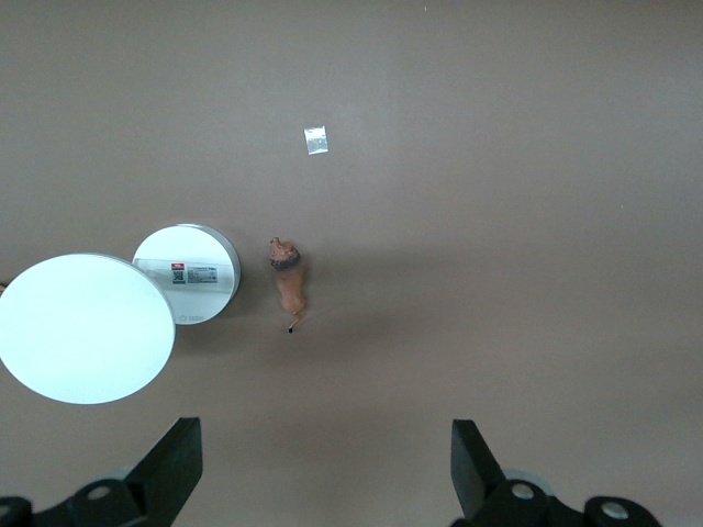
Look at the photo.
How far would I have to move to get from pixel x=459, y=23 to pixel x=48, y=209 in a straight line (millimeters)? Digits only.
530
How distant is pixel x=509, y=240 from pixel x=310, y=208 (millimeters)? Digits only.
257
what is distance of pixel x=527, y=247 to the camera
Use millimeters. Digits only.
551
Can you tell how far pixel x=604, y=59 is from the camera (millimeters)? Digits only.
512
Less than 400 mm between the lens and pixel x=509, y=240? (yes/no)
No.
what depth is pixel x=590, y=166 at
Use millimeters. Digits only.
536
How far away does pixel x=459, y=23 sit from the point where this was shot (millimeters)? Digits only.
492
